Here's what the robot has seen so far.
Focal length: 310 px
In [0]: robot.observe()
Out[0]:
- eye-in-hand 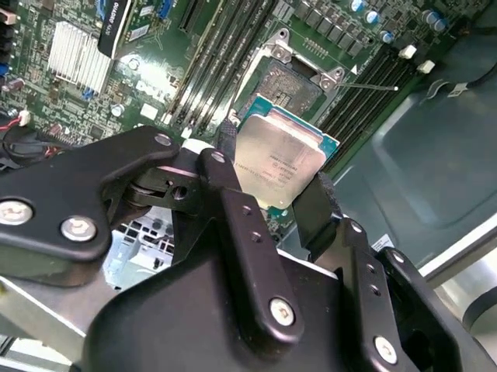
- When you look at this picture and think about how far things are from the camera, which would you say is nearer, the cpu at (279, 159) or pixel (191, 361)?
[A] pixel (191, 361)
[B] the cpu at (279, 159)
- [A] pixel (191, 361)
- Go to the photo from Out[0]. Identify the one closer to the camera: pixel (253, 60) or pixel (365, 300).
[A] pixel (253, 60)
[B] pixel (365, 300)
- [B] pixel (365, 300)
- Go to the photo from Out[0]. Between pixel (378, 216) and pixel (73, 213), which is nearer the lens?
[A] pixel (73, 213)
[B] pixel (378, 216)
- [A] pixel (73, 213)
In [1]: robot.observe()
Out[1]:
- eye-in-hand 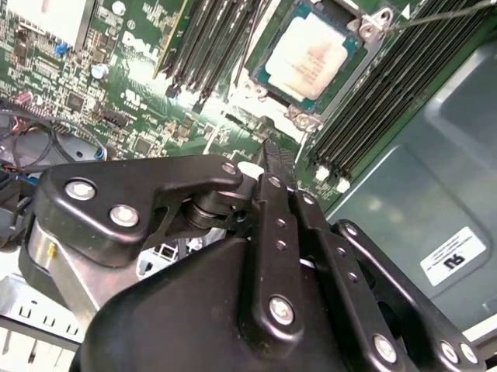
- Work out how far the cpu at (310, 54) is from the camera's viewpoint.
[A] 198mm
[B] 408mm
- [A] 198mm
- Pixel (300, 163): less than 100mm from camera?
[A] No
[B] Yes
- [A] No
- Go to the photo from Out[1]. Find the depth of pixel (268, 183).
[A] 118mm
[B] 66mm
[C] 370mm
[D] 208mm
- [A] 118mm
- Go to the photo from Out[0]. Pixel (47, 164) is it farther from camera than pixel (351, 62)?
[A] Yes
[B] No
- [B] No
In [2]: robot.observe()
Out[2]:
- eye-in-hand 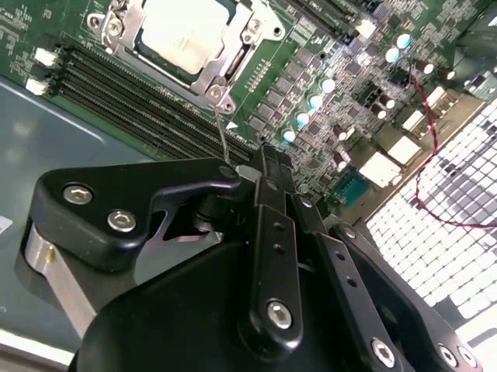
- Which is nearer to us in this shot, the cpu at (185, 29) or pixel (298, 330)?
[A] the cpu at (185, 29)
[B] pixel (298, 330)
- [B] pixel (298, 330)
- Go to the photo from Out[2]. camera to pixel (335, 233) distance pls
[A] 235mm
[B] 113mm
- [B] 113mm
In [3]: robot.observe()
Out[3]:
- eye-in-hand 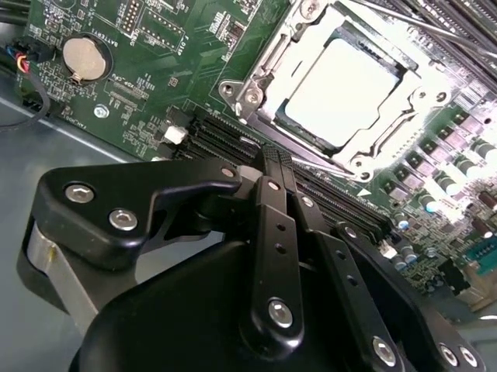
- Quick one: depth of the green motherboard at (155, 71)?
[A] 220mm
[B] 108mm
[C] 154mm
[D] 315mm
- [C] 154mm
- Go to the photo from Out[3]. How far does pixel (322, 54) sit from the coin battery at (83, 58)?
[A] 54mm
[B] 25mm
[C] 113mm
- [C] 113mm
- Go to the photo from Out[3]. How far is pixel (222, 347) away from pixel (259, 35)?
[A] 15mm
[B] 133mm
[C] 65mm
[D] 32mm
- [B] 133mm
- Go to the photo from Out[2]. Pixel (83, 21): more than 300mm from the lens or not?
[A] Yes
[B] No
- [B] No
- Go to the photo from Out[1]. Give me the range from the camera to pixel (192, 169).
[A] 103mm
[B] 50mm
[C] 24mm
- [A] 103mm
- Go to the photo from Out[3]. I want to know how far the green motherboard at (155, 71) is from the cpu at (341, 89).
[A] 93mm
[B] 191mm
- [A] 93mm
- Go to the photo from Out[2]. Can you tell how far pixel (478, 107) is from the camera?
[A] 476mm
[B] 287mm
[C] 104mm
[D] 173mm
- [D] 173mm
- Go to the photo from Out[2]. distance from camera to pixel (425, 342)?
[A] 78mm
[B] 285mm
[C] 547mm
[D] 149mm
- [A] 78mm
